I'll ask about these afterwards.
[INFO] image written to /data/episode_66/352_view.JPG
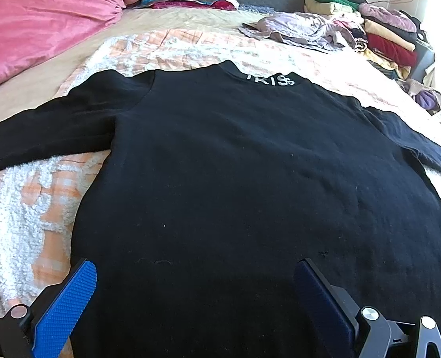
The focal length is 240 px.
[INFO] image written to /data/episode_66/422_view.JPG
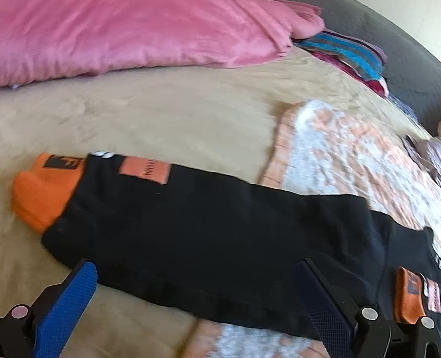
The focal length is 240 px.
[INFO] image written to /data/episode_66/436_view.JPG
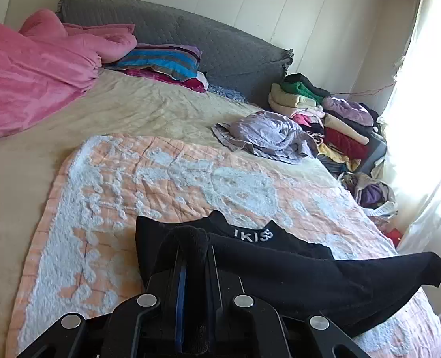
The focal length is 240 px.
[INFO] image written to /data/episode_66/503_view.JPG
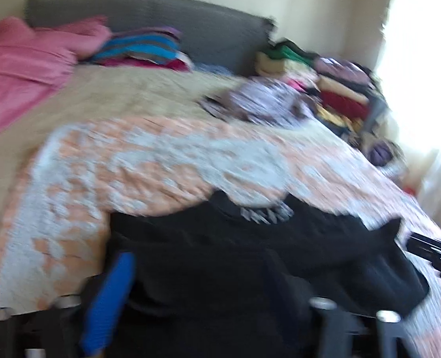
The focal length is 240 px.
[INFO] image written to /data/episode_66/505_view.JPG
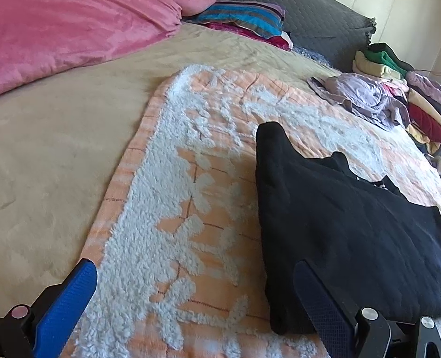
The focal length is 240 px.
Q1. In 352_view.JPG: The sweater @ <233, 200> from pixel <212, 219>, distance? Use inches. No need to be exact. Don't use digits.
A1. One inch.

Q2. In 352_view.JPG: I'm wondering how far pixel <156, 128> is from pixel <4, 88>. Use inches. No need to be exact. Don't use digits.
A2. Nineteen inches.

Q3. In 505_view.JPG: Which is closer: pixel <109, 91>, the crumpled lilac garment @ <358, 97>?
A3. Pixel <109, 91>.

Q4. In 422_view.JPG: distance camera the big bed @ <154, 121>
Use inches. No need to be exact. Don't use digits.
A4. Eleven inches.

